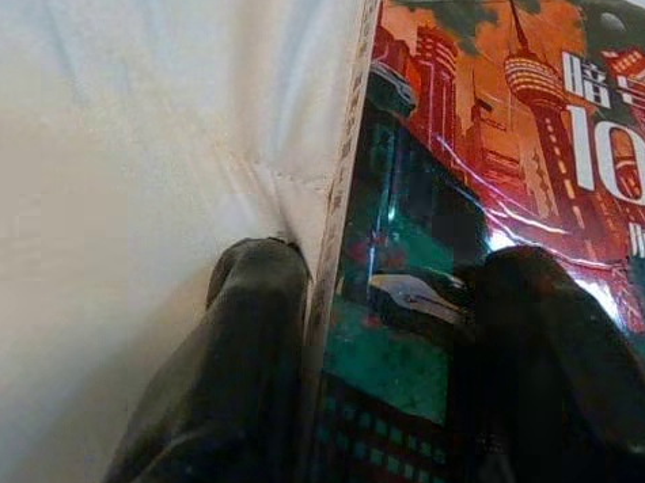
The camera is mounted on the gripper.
**Is it the case that pixel (522,97) is closer to the camera than pixel (91,345)?**
No

**Estimate the distance between the camera and pixel (418,286).**
94 millimetres

**Give me the range from the camera to pixel (234,98).**
111 millimetres

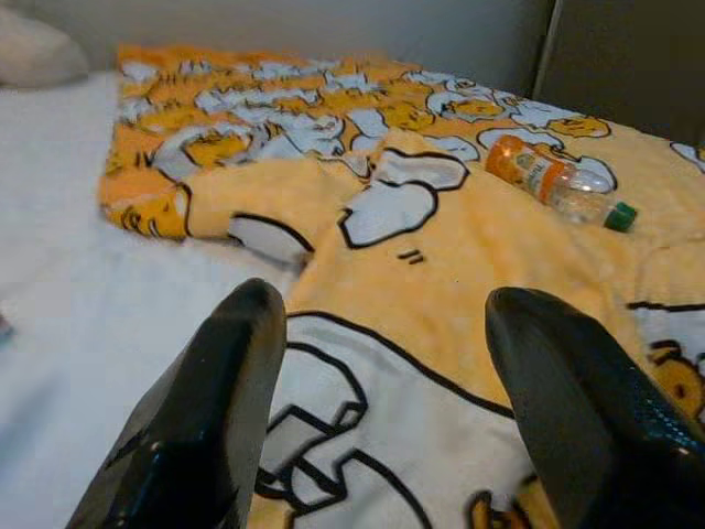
**Is it the case that pixel (219,317) is closer to the camera than pixel (259,95)?**
Yes

**Estimate the distance between the camera and pixel (318,255).**
373 millimetres

**Give me the range from the camera to pixel (247,341).**
74 millimetres

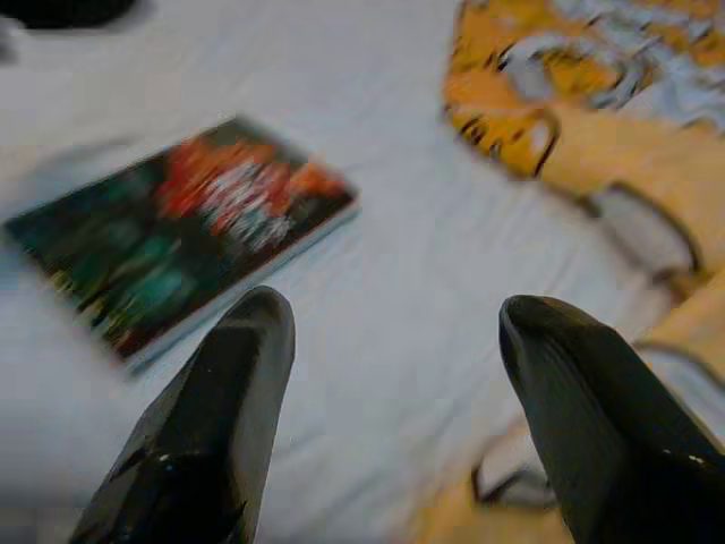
**Is it the case that pixel (522,77) is closer to the camera than pixel (37,272)?**
No

**Estimate the distance between the camera and pixel (534,37).**
619 millimetres

**Give me the range from the camera to pixel (666,86).**
548 millimetres

